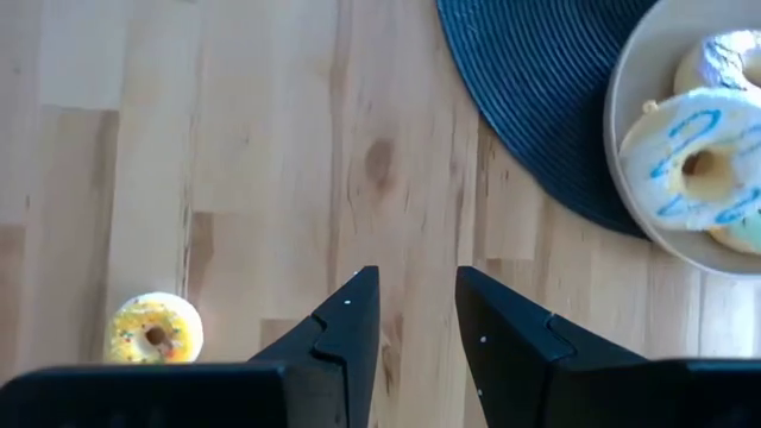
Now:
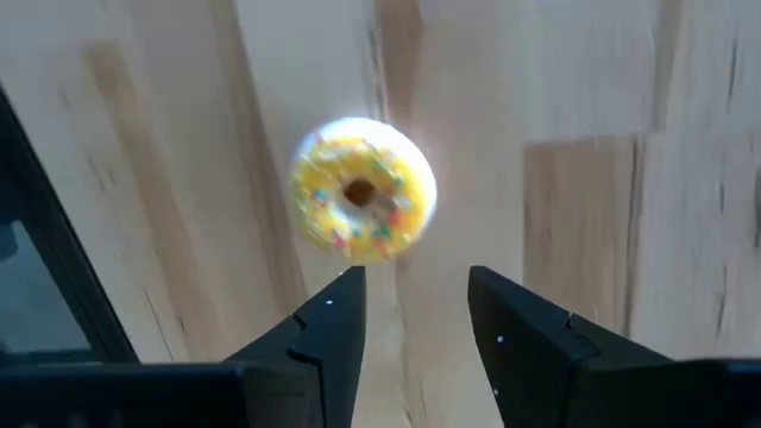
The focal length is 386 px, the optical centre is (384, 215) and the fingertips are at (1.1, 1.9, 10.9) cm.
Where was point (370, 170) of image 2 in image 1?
[162, 322]
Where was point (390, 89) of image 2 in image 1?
[188, 279]
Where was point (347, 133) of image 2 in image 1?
[154, 300]
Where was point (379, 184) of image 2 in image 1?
[167, 332]
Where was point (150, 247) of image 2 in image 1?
out of view
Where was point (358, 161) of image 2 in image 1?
[156, 316]
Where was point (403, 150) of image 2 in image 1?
[185, 314]
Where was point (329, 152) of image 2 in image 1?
[139, 309]
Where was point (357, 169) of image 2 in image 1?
[155, 321]
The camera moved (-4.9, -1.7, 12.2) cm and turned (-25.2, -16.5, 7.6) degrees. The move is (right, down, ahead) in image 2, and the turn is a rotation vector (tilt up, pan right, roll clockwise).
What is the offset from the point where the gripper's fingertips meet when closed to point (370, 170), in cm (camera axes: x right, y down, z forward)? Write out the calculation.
In image 1: (162, 322)
Lens distortion: small
With the camera's turn undone = (162, 322) rotated by (25.2, 16.5, -7.6) degrees = (300, 164)
Parallax in x = 300 - 370 = -70 px
Pixels from centre = 300 - 384 = -84 px
Depth = (focal length × move right - pixels from centre × move ahead) / parallax = (386 × (-4.9) - (-84) × 12.2) / (-70) = (-1891.4 - (-1024.8)) / (-70) = -866.6 / (-70) = 12.4 cm
Right of the camera = (x - centre x) × depth / focal length = (370 - 384) × 12.4 / 386 = -0.4 cm
Down from the camera = (y - centre y) × depth / focal length = (170 - 215) × 12.4 / 386 = -1.4 cm
From the fingertips = (right, down, depth) - fingertips = (-0.4, -1.4, 12.4) - (1.1, 1.9, 10.9) = (-1.5, -3.3, 1.5) cm
Would the fingertips close on that exact spot? no
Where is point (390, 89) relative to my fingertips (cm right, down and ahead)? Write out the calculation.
In image 1: (188, 279)
Lens distortion: small
With the camera's turn undone = (188, 279) rotated by (25.2, 16.5, -7.6) degrees = (311, 124)
Parallax in x = 311 - 390 = -79 px
Pixels from centre = 311 - 384 = -73 px
Depth = (focal length × move right - pixels from centre × move ahead) / parallax = (386 × (-4.9) - (-73) × 12.2) / (-79) = (-1891.4 - (-890.6)) / (-79) = -1000.8 / (-79) = 12.7 cm
Right of the camera = (x - centre x) × depth / focal length = (390 - 384) × 12.7 / 386 = 0.2 cm
Down from the camera = (y - centre y) × depth / focal length = (89 - 215) × 12.7 / 386 = -4.1 cm
From the fingertips = (right, down, depth) - fingertips = (0.2, -4.1, 12.7) - (1.1, 1.9, 10.9) = (-0.9, -6.0, 1.8) cm
Would the fingertips close on that exact spot? no
